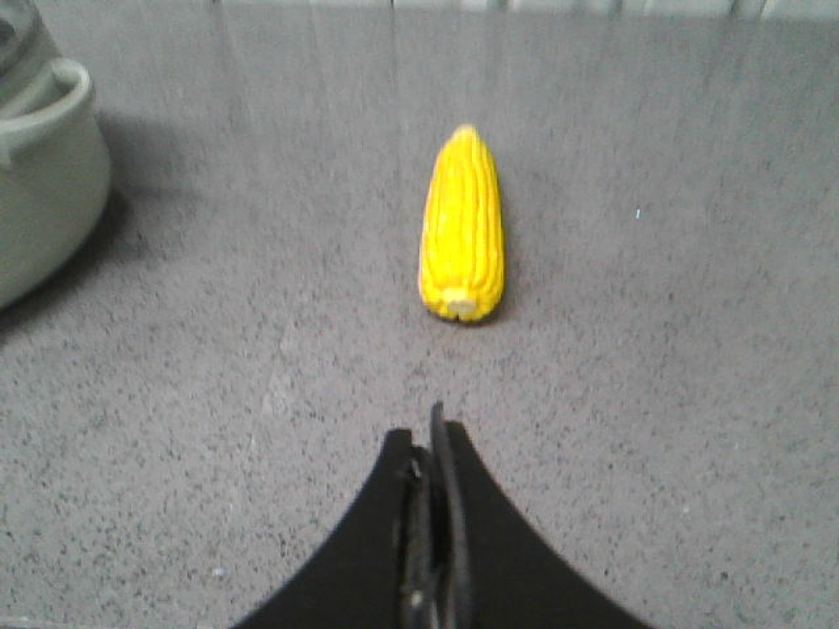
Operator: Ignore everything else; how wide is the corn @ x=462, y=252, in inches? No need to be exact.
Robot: 2 in
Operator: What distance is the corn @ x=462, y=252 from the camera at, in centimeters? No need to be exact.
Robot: 38 cm from the camera.
